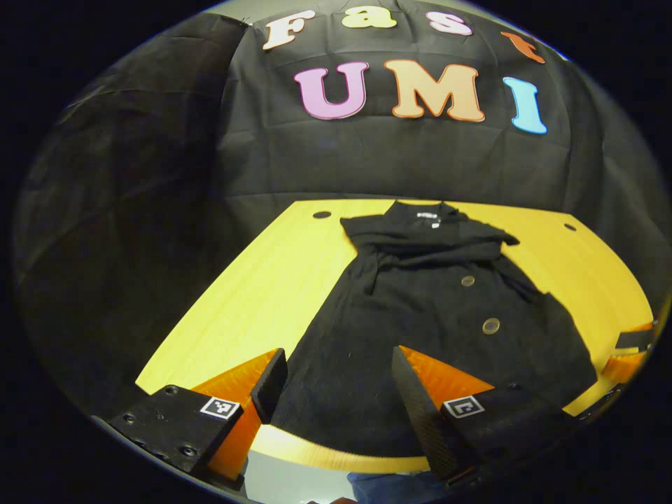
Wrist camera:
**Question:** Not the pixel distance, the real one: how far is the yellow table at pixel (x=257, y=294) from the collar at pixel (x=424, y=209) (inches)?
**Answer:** 18

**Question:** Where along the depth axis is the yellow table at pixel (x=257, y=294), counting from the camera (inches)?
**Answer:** 13

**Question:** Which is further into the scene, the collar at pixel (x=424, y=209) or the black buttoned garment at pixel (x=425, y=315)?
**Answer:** collar

